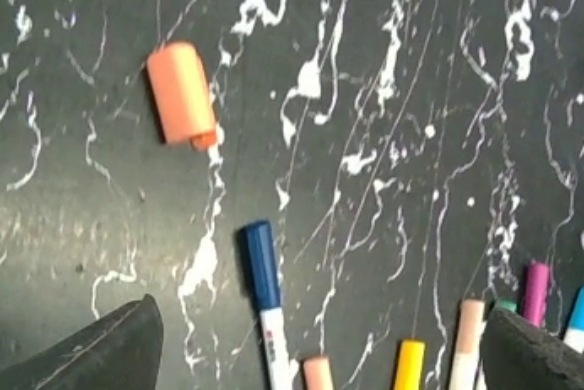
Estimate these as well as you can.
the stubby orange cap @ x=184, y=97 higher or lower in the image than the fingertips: Higher.
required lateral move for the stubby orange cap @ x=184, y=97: Left.
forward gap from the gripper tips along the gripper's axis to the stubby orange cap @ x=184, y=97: 14.2 centimetres.
